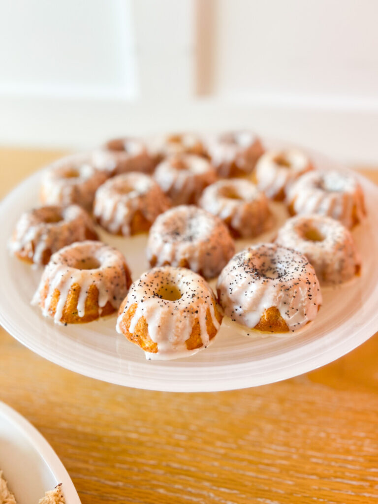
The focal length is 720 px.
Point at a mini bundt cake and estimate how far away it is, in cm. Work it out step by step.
Pixel: (170, 313)
Endpoints: (118, 315), (219, 311)
Size in the image = √((219 − 118)² + (315 − 311)²) = 101 px
True size ≈ 5.9 cm
Distance from the camera = focal length × true size / size in the image = 720 × 5.9 / 101 = 42.1 cm
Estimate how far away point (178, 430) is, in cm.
43.8
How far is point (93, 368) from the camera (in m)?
0.40
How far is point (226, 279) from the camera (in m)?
0.45
